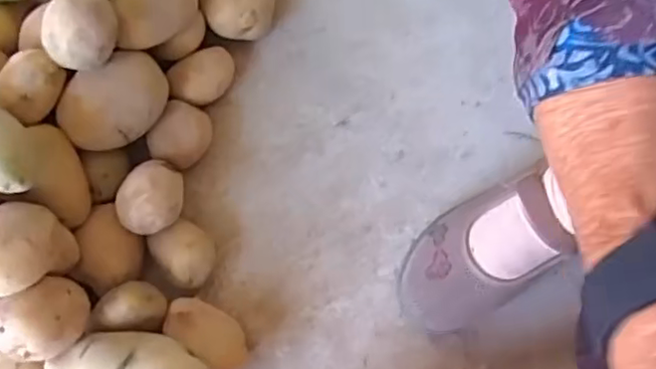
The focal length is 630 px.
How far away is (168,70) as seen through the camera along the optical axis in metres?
0.590

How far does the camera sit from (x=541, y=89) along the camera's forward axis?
0.254 m

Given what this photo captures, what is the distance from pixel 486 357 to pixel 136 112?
1.213ft

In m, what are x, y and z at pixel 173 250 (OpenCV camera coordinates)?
(-0.135, 0.058, 0.543)

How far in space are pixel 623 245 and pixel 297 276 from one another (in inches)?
16.01

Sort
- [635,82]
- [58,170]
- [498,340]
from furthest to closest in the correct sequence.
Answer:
[498,340]
[58,170]
[635,82]

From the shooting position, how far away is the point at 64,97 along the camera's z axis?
517 mm

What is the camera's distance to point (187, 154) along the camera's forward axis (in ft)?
1.880

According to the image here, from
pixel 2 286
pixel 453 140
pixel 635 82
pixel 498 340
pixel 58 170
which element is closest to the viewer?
pixel 635 82

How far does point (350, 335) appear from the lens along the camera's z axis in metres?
0.563

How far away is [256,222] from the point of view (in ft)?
1.957

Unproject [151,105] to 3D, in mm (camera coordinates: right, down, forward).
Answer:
(-156, -69, 550)

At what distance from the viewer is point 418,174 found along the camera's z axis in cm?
60.6

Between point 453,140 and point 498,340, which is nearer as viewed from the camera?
point 498,340

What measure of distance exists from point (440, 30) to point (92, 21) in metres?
0.341

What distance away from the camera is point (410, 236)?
1.937 ft

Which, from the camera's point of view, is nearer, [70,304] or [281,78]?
[70,304]

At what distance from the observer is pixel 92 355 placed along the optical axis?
0.470 metres

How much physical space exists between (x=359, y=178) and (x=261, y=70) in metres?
0.148

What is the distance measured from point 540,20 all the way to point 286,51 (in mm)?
407

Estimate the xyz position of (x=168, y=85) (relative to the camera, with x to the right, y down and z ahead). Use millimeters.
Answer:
(-146, -90, 573)

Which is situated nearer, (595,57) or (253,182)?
(595,57)

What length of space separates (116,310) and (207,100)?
0.217 m
